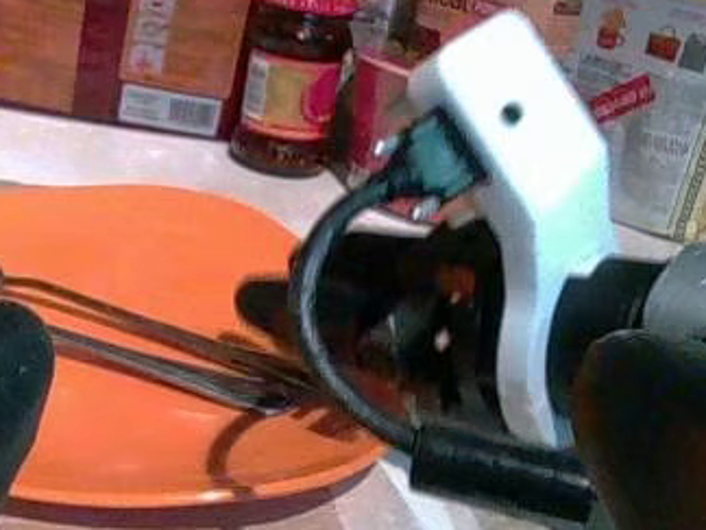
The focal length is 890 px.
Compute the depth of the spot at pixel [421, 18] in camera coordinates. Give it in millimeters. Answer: 526 mm
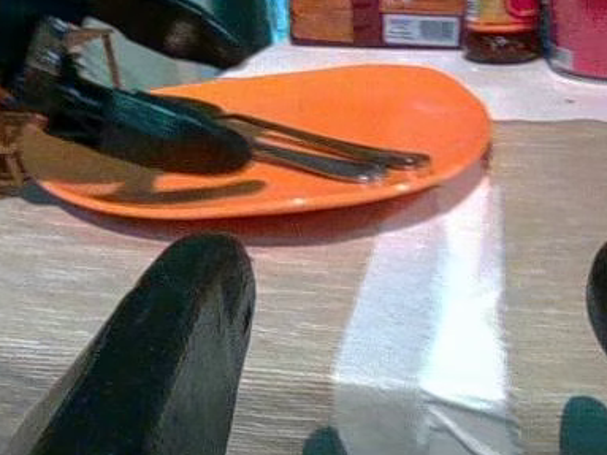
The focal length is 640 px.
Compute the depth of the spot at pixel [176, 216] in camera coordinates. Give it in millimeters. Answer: 244 mm
